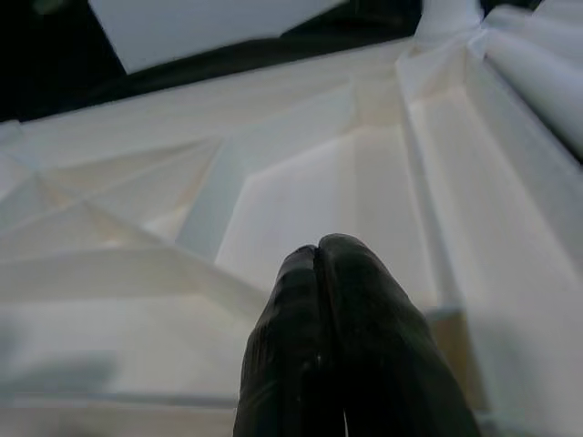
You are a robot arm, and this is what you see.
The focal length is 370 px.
the surface at column 527, row 241 camera distance:
0.12m.
depth reading for the surface at column 534, row 222:
0.13m.
distance from the surface at column 385, row 273 to the surface at column 312, row 314:
0.02m.
estimated depth of the surface at column 312, row 314:
0.07m.
measured depth of the surface at column 393, row 306:
0.07m.
measured distance the surface at column 527, row 241 to the surface at column 393, row 306:
0.08m.
true distance the surface at column 498, row 177 to the surface at column 534, row 222:
0.03m.
